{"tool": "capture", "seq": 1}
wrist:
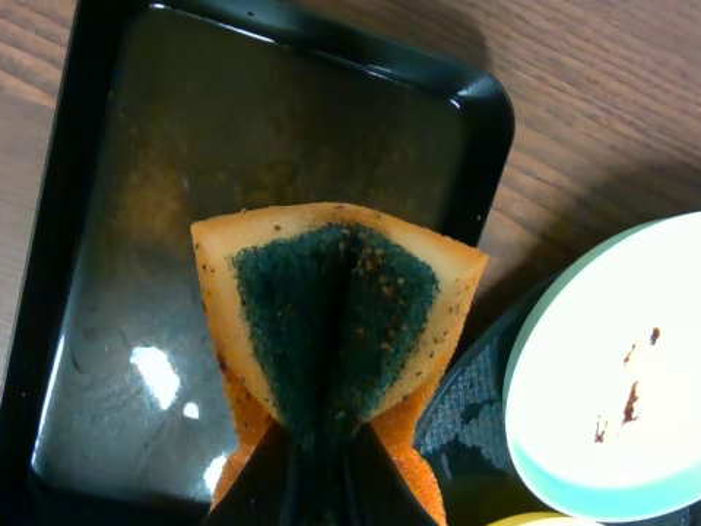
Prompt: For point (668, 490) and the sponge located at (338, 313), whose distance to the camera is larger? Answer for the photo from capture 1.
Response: point (668, 490)

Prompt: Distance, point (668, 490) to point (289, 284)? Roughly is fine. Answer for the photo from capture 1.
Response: about 13 inches

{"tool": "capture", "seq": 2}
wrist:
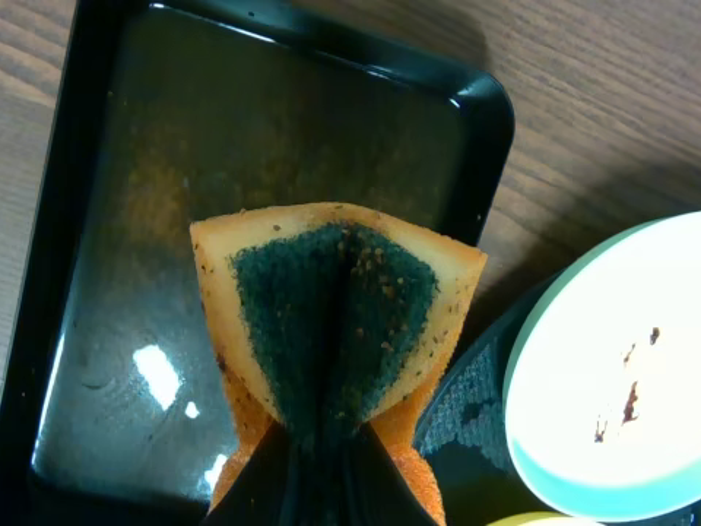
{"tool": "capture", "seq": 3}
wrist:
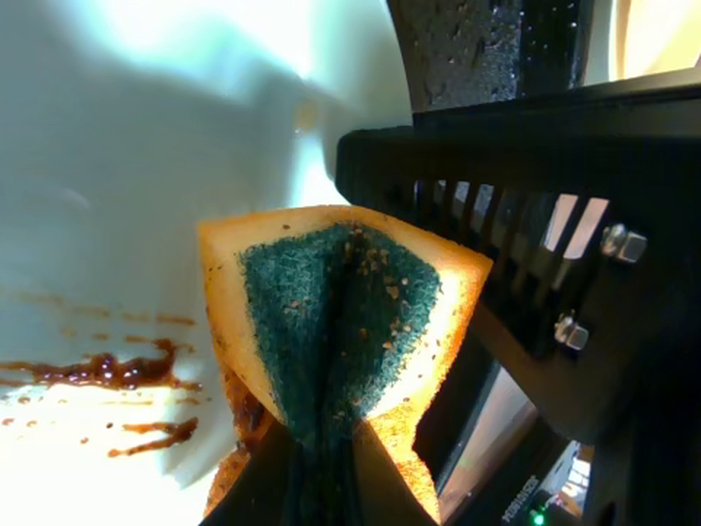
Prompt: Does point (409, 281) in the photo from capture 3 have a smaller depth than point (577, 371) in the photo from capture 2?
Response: yes

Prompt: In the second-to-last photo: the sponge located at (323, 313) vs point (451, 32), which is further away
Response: point (451, 32)

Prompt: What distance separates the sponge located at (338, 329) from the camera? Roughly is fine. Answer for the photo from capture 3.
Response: about 3 inches

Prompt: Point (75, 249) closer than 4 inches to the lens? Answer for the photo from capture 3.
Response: yes

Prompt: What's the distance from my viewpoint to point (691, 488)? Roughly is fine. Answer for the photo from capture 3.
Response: about 3 inches

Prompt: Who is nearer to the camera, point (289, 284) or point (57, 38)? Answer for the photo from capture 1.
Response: point (289, 284)

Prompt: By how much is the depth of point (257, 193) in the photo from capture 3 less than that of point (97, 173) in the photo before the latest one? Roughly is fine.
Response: 4 inches

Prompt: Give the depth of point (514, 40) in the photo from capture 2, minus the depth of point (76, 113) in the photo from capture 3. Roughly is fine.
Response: 7 inches

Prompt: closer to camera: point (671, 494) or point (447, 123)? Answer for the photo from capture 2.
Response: point (447, 123)

